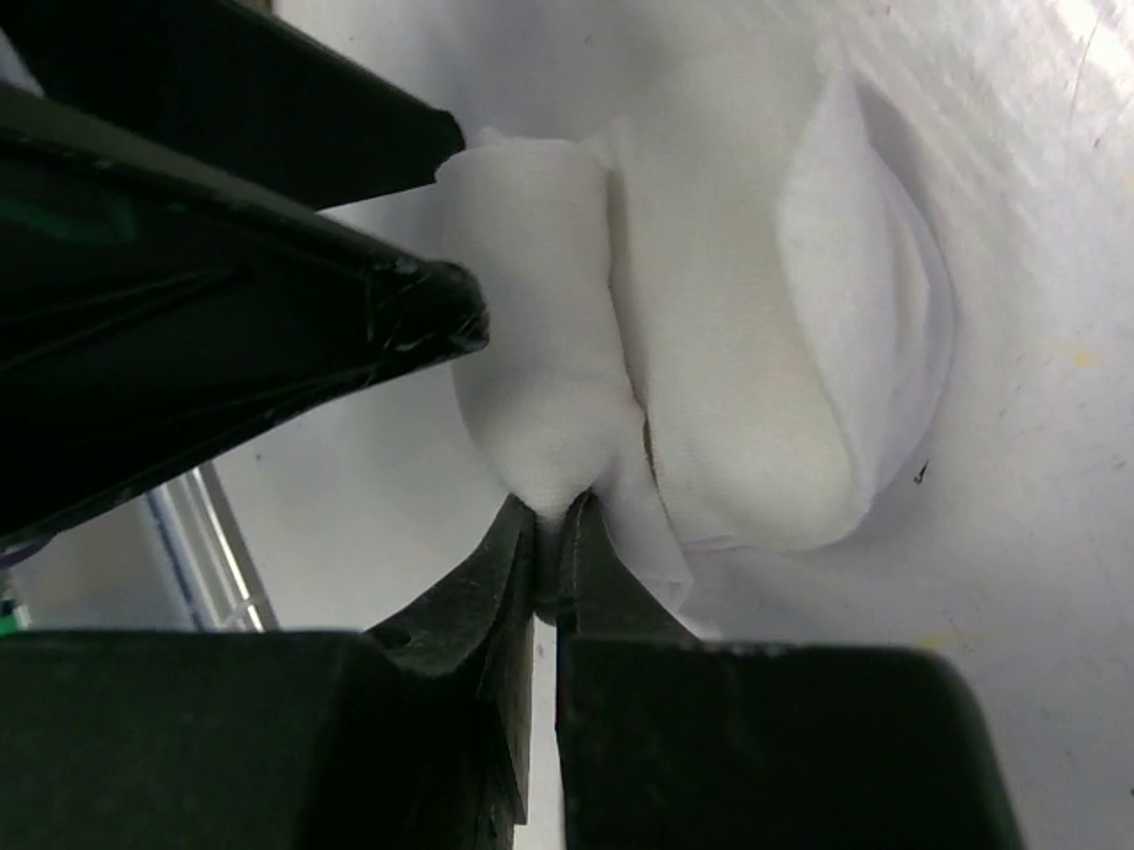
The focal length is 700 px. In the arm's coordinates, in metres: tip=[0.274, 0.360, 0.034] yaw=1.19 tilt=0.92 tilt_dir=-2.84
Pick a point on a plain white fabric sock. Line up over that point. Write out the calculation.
Plain white fabric sock: pixel (550, 408)
Spot straight below the gripper: (621, 483)
Error right in the picture ~ 0.008 m (as if seen from straight overhead; perspective puts the point's pixel left of the landing spot)
Error up in the picture ~ 0.024 m
Picture right, in the arm's axes = (cos(yaw), sin(yaw)) = (cos(1.19), sin(1.19)) = (0.372, 0.928)
Picture up, in the arm's axes = (-sin(yaw), cos(yaw)) = (-0.928, 0.372)
Move = error right * picture right + error up * picture up = 0.008 * (0.372, 0.928) + 0.024 * (-0.928, 0.372) = (-0.019, 0.016) m
Target = tip + move = (0.274, 0.360) + (-0.019, 0.016) = (0.255, 0.376) m
Length of the move = sqrt((-0.019)**2 + 0.016**2) = 0.025 m
Already lined up (within 0.02 m)? 0.025 >= 0.02, so no
